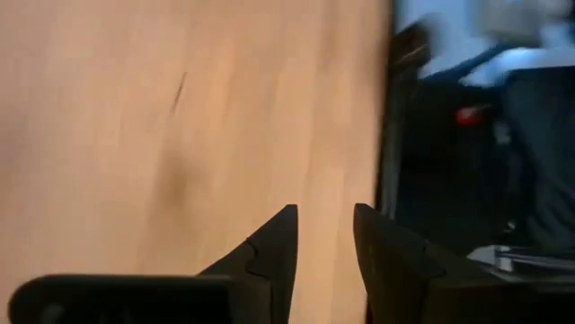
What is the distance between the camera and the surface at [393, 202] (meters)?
0.375

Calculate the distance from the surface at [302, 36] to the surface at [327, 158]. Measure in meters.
0.153

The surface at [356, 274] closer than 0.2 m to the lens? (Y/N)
N

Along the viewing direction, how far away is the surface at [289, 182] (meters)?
0.316

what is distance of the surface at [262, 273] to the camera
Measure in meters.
0.064

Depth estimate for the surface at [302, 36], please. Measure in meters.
0.356

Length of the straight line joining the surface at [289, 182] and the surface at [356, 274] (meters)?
0.136

